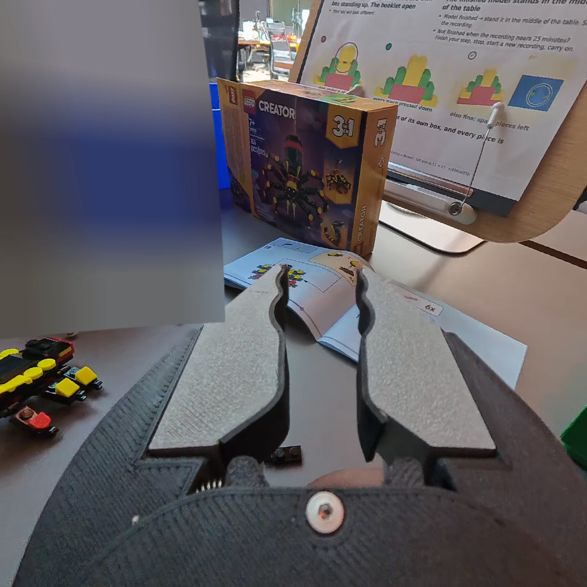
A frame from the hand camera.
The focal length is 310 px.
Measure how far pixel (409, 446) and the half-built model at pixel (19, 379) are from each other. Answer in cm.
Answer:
21.4 cm
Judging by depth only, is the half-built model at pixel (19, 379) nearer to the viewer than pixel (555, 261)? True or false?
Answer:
true
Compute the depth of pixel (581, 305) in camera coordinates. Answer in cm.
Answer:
27.1 cm
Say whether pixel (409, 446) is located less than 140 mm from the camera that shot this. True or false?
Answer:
true
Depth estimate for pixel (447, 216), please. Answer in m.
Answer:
0.280 m
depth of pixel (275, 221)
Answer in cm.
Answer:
37.5 cm
